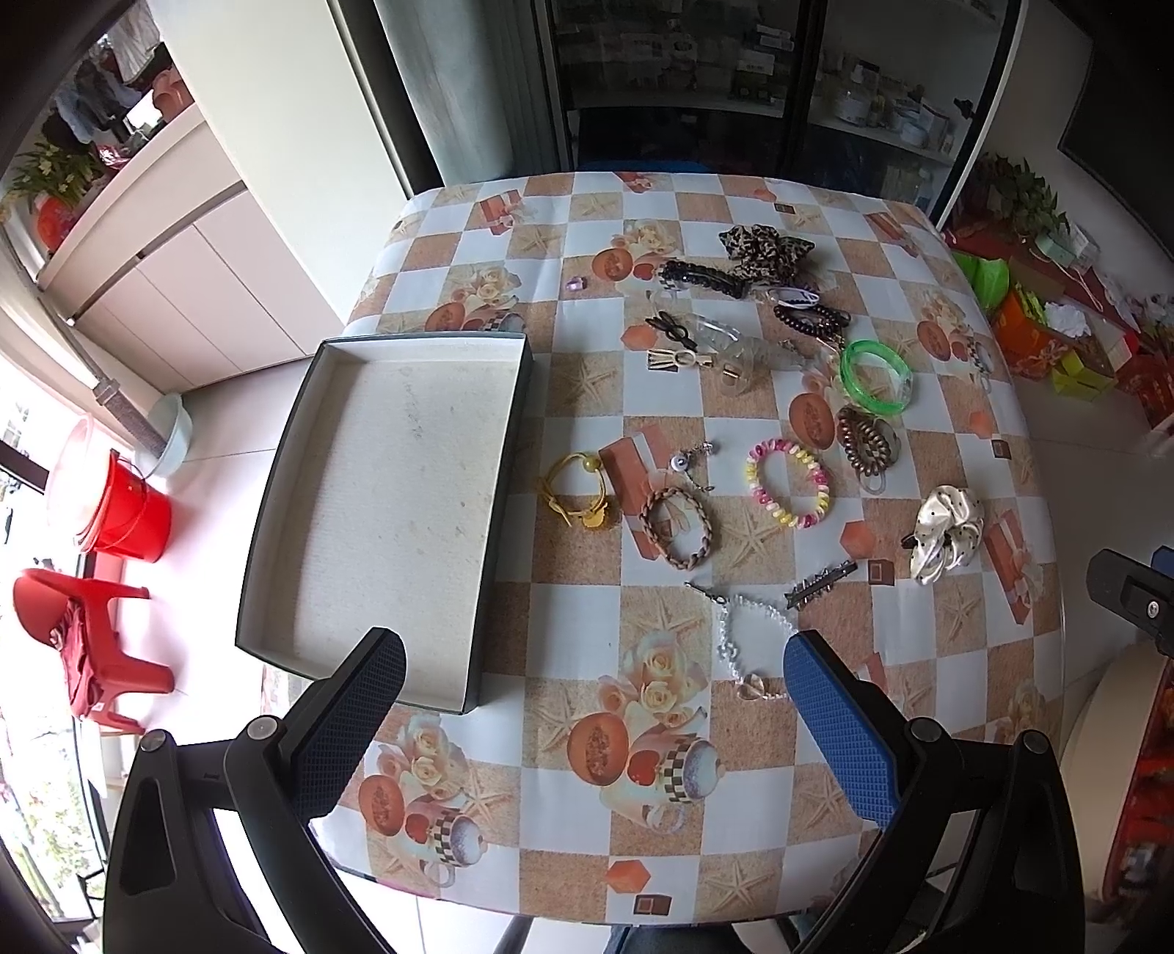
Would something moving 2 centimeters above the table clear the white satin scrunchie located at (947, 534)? No
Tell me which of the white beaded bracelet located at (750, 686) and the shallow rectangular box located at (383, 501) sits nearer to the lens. The white beaded bracelet
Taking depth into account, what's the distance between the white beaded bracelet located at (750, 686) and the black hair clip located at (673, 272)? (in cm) 37 centimeters
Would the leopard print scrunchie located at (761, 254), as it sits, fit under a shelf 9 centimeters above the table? Yes
